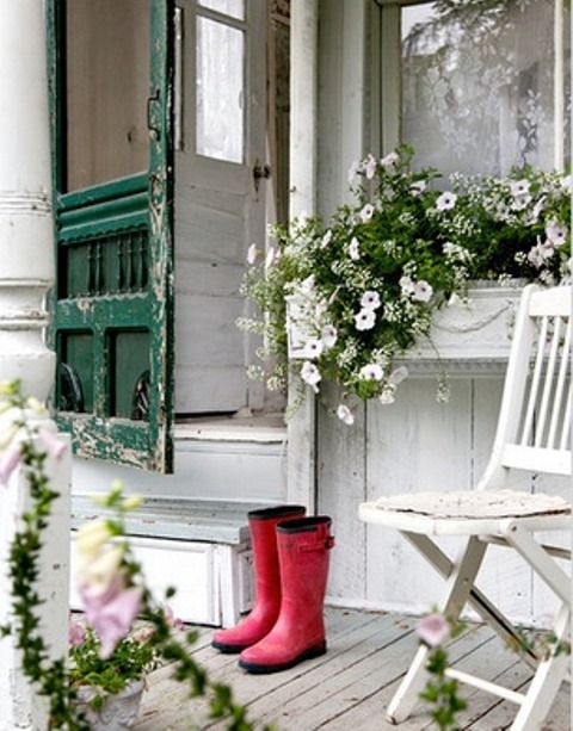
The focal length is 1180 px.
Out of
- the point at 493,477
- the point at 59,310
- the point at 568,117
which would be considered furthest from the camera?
the point at 59,310

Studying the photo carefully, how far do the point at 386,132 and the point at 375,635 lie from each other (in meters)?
1.58

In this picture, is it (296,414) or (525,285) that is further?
(296,414)

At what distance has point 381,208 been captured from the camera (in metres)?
3.62

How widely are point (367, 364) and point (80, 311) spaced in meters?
1.27

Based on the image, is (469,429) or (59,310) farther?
(59,310)

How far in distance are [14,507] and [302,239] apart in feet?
5.02

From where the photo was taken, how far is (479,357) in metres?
3.26

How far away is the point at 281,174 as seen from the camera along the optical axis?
6406 mm

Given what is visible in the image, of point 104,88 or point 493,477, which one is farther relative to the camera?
point 104,88

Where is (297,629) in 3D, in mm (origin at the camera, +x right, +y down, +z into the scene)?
(31, 711, 3182)

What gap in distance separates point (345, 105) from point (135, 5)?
151cm

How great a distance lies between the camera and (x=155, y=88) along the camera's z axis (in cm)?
368

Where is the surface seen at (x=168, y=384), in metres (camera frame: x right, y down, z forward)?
(-0.37, 0.06, 3.67)

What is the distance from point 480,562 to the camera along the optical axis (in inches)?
107

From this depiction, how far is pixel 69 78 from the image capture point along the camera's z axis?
4.46 meters

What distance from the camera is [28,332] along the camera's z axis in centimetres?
244

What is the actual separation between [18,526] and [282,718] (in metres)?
0.85

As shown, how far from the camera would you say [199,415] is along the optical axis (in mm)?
4773

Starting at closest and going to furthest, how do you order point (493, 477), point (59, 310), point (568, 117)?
point (493, 477), point (568, 117), point (59, 310)

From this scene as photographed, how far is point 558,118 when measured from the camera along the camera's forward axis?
3480 mm

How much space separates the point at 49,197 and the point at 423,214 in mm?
1306

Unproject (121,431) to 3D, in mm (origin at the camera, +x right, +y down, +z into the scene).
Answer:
(-547, 217, 3906)
